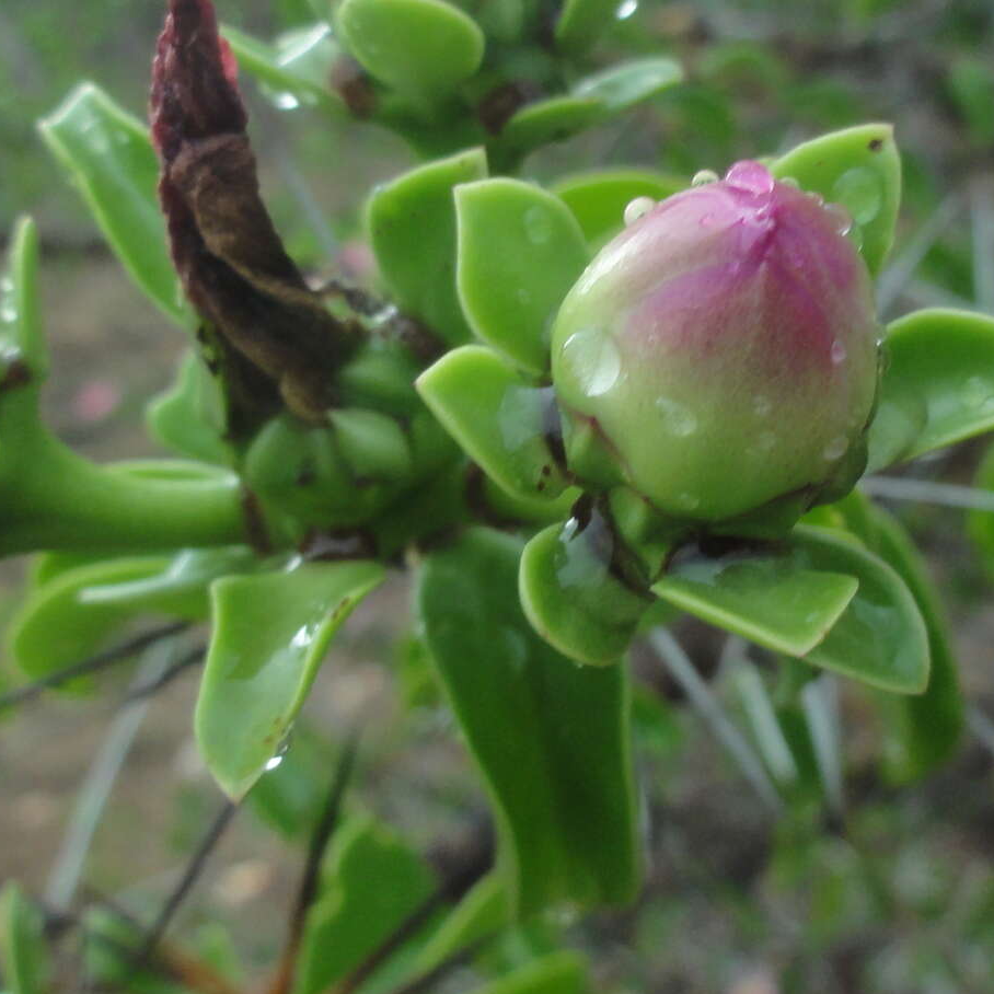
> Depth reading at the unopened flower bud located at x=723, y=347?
In camera coordinates, the unopened flower bud located at x=723, y=347 has a depth of 0.080 metres.
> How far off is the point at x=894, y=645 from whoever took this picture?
Looking through the camera, the point at x=894, y=645 is about 0.089 metres away.
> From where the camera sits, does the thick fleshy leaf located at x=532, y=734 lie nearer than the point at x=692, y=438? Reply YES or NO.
NO.
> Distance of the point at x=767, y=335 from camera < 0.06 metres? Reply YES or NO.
NO.
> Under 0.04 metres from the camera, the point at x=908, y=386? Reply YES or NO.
NO.
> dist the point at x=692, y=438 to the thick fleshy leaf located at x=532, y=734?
The segment joining the point at x=692, y=438 and the thick fleshy leaf located at x=532, y=734 has a length of 0.031 metres.
